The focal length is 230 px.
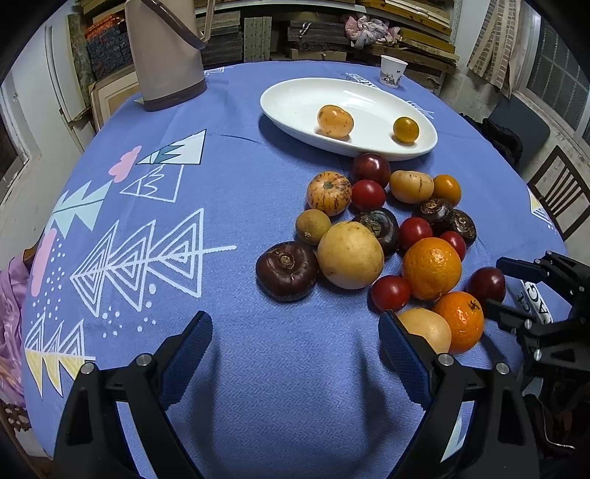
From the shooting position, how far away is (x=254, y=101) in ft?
1.09

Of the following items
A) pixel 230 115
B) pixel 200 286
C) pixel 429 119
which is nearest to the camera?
pixel 200 286

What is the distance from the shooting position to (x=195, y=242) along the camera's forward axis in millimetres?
181

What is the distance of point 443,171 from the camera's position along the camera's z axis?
0.822 ft

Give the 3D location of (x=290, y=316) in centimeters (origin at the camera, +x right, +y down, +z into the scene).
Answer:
(-0.4, 4.5, 15.1)

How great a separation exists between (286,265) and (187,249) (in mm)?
90

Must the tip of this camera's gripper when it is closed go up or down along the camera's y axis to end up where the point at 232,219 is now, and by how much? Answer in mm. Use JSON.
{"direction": "up", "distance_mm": 63}

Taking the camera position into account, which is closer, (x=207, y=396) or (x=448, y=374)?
(x=448, y=374)

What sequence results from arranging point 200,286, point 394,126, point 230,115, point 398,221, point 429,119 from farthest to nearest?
point 429,119, point 230,115, point 394,126, point 398,221, point 200,286

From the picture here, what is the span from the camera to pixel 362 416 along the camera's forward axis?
0.11 meters

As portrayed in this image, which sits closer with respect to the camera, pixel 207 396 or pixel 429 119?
pixel 207 396

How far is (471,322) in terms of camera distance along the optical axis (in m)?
0.11

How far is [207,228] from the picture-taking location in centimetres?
18.9

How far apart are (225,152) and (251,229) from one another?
128 mm

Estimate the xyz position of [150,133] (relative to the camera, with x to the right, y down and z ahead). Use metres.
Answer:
(-0.250, -0.202, 0.292)

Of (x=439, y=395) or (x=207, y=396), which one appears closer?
(x=439, y=395)

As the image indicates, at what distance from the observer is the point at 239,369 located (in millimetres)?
130

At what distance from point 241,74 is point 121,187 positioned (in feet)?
1.43

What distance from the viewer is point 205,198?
8.22 inches

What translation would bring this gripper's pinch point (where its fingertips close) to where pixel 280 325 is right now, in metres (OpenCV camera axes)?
(-0.010, 0.016, 0.017)

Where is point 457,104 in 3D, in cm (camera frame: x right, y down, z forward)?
(125.9, -114.1, 114.3)

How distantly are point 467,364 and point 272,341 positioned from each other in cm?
15.6

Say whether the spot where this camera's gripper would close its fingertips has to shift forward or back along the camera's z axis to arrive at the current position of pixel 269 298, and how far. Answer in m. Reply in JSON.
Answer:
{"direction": "forward", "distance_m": 0.027}

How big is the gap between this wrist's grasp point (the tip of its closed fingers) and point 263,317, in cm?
3.1

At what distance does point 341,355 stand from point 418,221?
0.398 feet

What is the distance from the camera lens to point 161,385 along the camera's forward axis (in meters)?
0.06

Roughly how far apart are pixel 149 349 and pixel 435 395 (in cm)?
17.5
